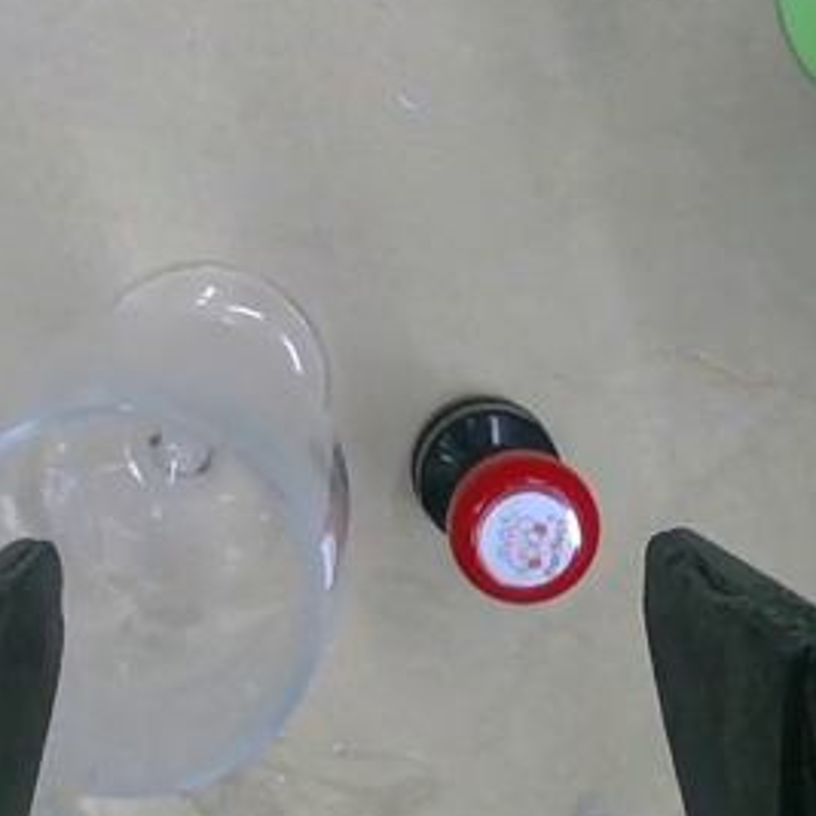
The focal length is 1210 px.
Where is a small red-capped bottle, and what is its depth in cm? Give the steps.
Pixel: (511, 508)
Opposite edges: (451, 540), (558, 460)
Size in pixels = sqrt((558 - 451)**2 + (540 - 460)**2) = 134 px
Physical size ~ 3.1 cm
Depth = focal length * physical size / size in pixels = 1210 * 3.1 / 134 = 28.0 cm
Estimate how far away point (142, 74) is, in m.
0.325
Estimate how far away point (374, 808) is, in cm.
36.9
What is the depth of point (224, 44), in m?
0.324
